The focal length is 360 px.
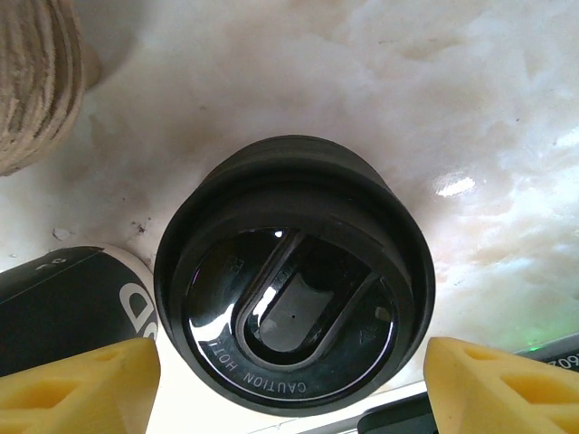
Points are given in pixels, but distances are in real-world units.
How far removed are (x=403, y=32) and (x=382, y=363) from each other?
0.112 m

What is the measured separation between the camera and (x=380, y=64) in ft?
0.425

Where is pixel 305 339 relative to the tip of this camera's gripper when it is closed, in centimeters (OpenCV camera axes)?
(0.4, -0.1, 0.9)

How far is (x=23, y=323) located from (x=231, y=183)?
3.03 inches

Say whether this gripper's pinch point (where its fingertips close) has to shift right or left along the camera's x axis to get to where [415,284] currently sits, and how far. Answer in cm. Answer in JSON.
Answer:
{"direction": "right", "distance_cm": 3.6}

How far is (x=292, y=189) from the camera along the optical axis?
9.4cm

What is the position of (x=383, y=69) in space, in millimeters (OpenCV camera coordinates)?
(34, -56, 130)

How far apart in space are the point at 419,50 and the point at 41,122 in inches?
4.81

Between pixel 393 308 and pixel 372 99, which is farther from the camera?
pixel 372 99

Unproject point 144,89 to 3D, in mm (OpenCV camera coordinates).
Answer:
(-58, -53, 142)

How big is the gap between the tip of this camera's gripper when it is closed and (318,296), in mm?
17

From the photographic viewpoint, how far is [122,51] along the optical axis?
138 mm

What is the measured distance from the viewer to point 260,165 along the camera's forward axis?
0.097 meters

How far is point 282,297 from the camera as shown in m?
0.097

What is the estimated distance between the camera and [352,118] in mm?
137

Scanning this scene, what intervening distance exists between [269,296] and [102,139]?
0.107 m

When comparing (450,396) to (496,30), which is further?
(496,30)

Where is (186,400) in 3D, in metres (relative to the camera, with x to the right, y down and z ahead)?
(-0.057, 0.100, 0.197)

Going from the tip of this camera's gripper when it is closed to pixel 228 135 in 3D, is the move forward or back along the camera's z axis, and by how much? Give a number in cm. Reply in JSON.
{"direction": "forward", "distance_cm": 5.1}

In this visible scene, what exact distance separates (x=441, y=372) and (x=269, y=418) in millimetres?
140

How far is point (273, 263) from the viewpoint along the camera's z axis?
0.093m

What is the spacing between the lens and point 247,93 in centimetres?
13.8

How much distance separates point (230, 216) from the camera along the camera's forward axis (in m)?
0.088

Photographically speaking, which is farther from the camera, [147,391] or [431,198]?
[431,198]

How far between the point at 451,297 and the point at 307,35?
0.410 feet
